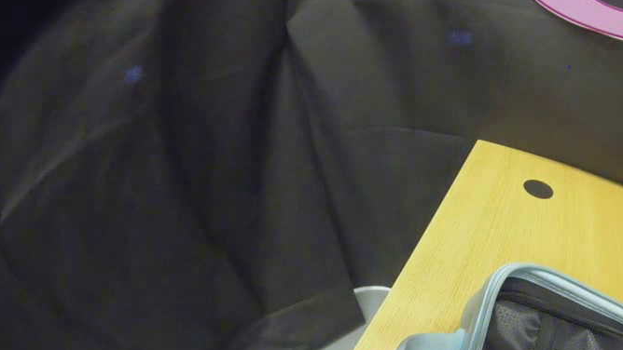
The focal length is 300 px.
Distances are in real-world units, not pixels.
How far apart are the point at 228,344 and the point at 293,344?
24.0 cm

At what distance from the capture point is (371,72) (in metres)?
0.550

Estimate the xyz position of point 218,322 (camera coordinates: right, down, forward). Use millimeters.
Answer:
(-272, 410, 676)

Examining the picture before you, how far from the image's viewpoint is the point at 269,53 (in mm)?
530

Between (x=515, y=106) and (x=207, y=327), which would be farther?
(x=207, y=327)

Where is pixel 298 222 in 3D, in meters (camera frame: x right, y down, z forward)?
(-0.031, 0.128, 0.707)

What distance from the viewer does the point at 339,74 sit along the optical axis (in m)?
0.568

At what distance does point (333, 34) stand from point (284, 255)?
1.899 feet

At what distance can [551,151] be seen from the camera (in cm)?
44.0

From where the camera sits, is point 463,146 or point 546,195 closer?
point 546,195

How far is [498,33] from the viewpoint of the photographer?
0.378m

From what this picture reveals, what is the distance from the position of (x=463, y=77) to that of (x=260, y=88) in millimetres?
370

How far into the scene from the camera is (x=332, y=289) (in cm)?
83.8

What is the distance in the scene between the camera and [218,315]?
670mm

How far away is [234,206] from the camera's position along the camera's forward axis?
621 millimetres

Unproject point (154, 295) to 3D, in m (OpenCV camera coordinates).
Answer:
(-0.361, 0.255, 0.538)

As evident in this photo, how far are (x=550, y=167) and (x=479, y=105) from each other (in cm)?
19.2

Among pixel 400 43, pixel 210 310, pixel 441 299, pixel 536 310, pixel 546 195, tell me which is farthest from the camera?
pixel 210 310

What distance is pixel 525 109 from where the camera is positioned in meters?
0.432

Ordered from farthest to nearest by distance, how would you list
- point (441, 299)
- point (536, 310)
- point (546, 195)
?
point (546, 195)
point (441, 299)
point (536, 310)

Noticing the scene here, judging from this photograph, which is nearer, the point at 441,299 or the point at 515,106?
the point at 441,299

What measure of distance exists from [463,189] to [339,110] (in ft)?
1.043

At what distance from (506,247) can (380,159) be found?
0.392 m
